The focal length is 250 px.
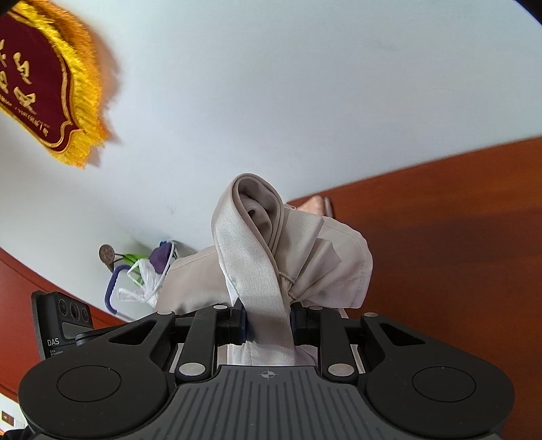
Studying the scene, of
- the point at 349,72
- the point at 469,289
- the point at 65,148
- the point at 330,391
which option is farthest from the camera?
the point at 65,148

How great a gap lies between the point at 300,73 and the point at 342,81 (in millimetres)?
55

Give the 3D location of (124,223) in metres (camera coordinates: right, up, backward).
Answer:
(-0.751, 0.075, -1.165)

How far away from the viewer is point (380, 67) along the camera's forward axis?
0.723ft

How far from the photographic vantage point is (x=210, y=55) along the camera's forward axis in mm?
273

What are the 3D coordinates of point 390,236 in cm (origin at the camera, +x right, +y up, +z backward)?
(15.2, 0.1, -28.8)

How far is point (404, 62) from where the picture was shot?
200 mm

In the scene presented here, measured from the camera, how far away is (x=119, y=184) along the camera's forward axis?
2.530 ft

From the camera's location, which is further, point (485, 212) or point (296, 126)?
point (296, 126)

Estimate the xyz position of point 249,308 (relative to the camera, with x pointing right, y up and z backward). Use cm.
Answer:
(-0.8, -3.1, -10.8)

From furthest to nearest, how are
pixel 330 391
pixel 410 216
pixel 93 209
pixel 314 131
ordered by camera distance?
pixel 93 209 → pixel 314 131 → pixel 410 216 → pixel 330 391

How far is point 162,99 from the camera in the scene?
0.371m

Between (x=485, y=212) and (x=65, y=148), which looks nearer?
(x=485, y=212)

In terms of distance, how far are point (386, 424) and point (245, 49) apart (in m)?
0.356

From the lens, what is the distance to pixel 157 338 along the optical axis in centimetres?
6.9

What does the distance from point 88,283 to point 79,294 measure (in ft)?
0.322

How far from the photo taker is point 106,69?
316mm

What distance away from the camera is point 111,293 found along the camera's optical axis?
3.566 feet

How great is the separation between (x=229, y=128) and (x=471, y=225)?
1.268 feet

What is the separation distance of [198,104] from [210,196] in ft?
0.989

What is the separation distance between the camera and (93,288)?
4.157 feet

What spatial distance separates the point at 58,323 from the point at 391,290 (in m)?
0.386

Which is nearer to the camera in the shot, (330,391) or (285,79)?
(330,391)
